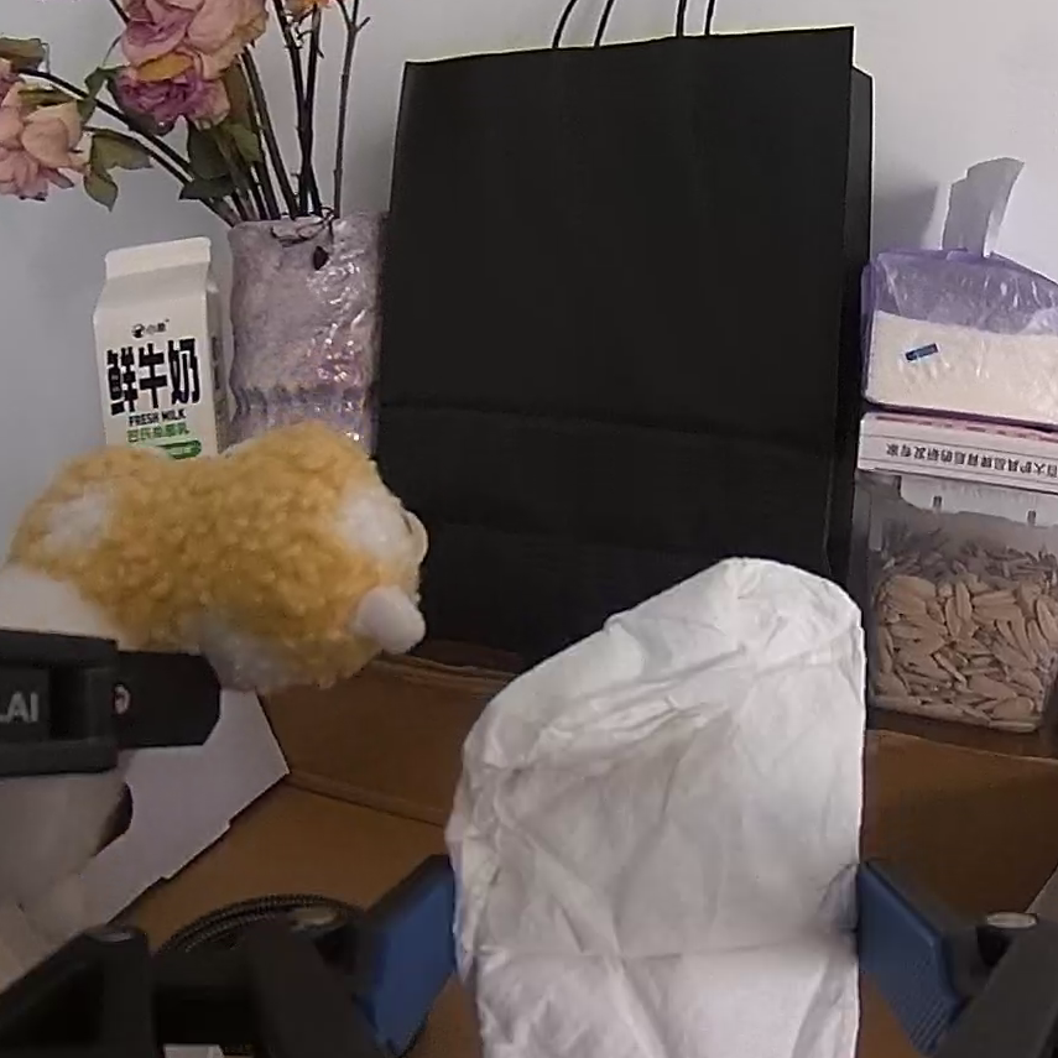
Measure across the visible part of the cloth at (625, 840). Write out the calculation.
Physical size ≈ 6.3 cm
Edges: (447, 837), (857, 846)
Size in pixels = √((857 - 447)² + (846 - 837)²) = 410 px
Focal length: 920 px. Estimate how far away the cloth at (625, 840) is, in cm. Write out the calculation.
Distance = focal length · physical size / size in pixels = 920 · 6.3 / 410 = 14.1 cm
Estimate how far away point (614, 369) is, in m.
0.435
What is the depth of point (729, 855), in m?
0.135
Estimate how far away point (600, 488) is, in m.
0.458
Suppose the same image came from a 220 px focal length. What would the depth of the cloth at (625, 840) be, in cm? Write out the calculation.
Distance = focal length · physical size / size in pixels = 220 · 6.3 / 410 = 3.4 cm
